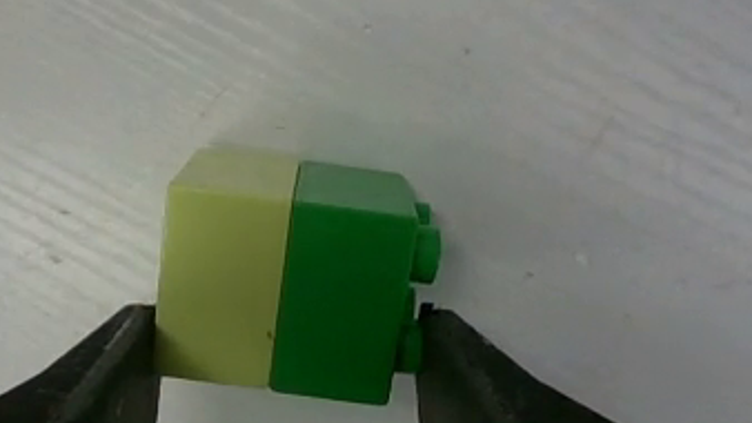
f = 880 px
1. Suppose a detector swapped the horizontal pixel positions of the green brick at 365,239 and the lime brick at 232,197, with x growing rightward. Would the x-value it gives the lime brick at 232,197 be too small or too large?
Too large.
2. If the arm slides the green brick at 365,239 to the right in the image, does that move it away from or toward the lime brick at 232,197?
Away from.
